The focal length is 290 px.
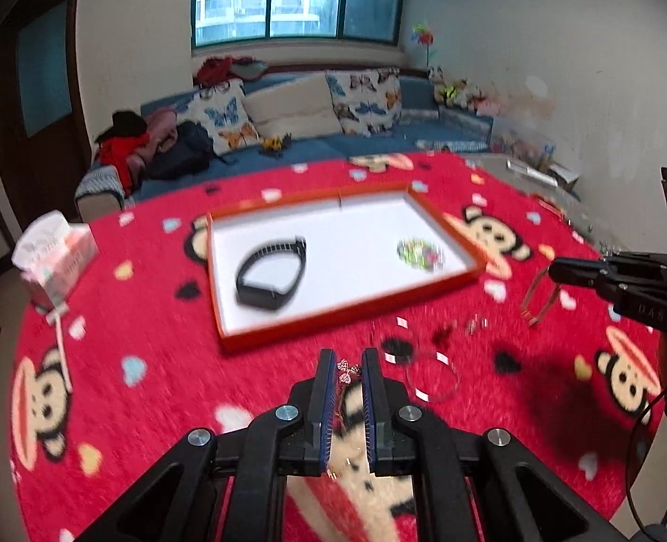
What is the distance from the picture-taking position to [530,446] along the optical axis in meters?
0.179

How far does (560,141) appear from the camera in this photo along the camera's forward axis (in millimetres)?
1396

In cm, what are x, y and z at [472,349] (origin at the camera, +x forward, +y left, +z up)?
(26.2, -14.0, -7.9)

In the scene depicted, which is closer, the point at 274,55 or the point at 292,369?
the point at 292,369

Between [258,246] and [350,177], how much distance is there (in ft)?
0.789

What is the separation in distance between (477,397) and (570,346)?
16.0 centimetres

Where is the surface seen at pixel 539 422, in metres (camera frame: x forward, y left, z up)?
(0.195, -0.194, -0.143)

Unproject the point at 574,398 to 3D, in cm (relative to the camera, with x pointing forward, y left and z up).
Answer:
(20.6, -25.5, -13.5)

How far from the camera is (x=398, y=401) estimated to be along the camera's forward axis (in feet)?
0.270

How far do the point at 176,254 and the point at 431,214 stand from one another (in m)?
0.362

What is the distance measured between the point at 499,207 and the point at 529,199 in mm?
121

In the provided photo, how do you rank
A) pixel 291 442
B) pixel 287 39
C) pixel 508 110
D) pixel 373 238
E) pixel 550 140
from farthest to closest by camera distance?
pixel 287 39 > pixel 508 110 > pixel 550 140 > pixel 373 238 > pixel 291 442

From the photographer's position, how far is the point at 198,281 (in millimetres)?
313

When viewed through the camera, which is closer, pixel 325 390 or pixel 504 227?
pixel 325 390

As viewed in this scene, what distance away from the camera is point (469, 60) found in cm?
175.8

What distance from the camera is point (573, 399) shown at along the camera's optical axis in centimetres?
20.5

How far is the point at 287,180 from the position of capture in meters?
0.496

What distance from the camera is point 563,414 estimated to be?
19.6 cm

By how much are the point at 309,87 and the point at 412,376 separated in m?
1.894

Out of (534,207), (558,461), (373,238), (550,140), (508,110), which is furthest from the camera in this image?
(508,110)

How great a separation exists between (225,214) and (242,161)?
1.148m

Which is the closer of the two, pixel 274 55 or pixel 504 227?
pixel 504 227

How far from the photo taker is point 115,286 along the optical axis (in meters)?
0.300
